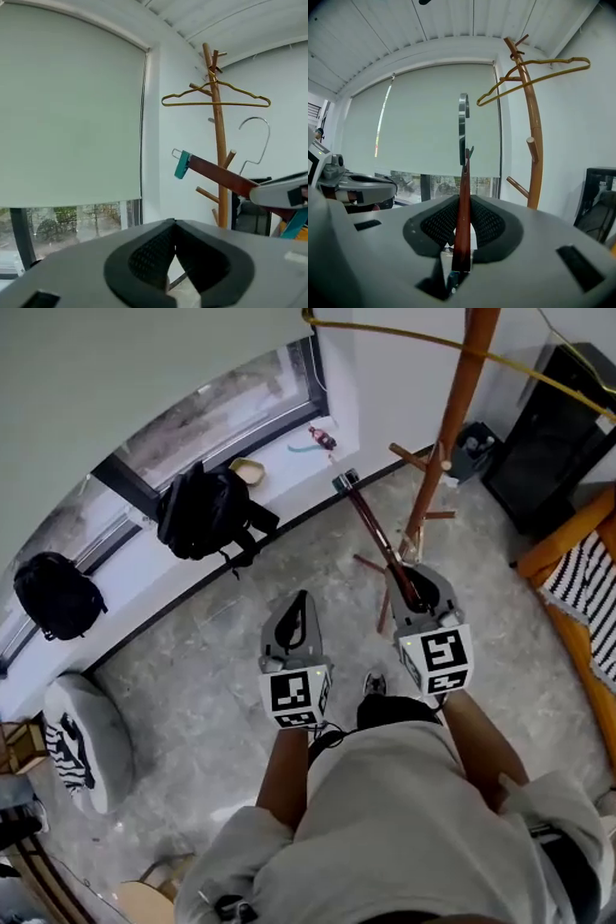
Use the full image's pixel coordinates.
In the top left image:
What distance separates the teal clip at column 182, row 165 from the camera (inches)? Looks like 9.7 inches.
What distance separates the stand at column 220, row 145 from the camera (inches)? Maybe 15.1 inches.
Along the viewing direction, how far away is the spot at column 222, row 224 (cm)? Somewhere near 34.0 centimetres.
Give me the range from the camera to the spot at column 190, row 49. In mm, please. The spot at column 190, row 49 sits about 1481 millimetres away.
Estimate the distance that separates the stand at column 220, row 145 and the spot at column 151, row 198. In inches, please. Straight line: 29.7 inches.
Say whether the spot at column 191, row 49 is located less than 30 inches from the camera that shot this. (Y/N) N.
